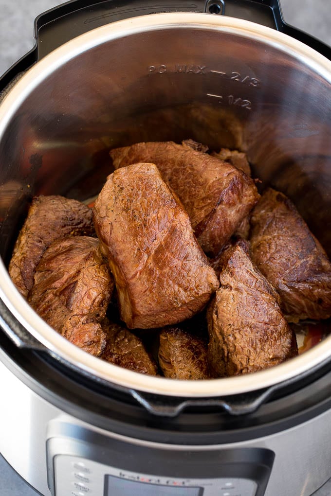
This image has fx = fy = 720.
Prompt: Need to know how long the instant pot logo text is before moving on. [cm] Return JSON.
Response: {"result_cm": 4.5}

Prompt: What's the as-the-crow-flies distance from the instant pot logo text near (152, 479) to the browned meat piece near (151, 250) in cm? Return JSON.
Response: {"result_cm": 16.3}

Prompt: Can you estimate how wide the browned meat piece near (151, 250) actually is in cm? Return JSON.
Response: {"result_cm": 6.6}

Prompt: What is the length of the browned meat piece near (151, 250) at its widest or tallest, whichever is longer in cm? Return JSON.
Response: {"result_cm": 12.0}

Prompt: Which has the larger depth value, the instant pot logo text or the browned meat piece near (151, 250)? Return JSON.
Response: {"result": "browned meat piece"}

